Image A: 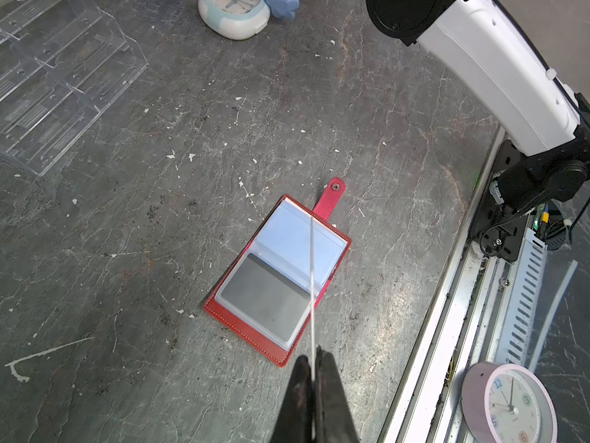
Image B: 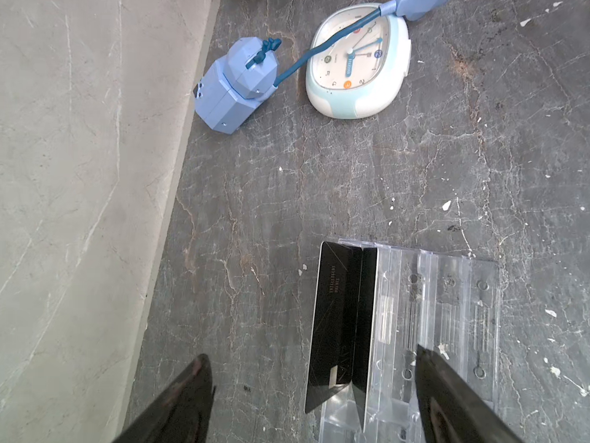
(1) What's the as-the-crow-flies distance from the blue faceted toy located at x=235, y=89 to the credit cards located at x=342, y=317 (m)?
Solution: 0.235 m.
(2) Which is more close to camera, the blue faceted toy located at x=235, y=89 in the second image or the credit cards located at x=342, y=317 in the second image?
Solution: The credit cards.
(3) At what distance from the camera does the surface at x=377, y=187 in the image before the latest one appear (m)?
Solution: 0.396 m.
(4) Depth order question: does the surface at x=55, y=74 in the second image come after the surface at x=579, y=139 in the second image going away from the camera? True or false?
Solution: True.
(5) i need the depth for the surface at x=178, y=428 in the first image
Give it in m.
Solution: 0.279 m.
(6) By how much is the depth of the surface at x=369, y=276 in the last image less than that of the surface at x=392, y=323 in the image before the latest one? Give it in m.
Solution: 0.159 m.
